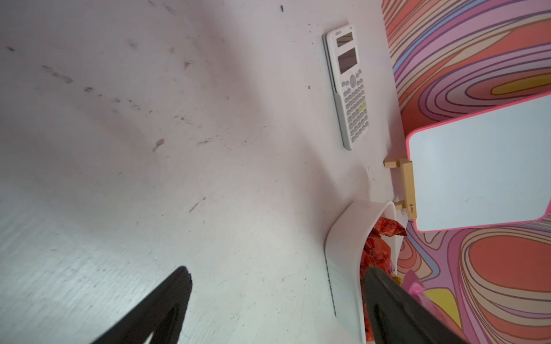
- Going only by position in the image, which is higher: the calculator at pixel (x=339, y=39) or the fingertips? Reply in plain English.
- The calculator at pixel (x=339, y=39) is higher in the image.
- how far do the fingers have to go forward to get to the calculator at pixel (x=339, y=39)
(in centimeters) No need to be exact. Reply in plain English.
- 26 centimetres forward.
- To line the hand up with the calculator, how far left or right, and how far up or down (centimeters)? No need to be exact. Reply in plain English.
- About 9 centimetres to the right and 12 centimetres up.
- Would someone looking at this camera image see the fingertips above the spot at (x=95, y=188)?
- No.
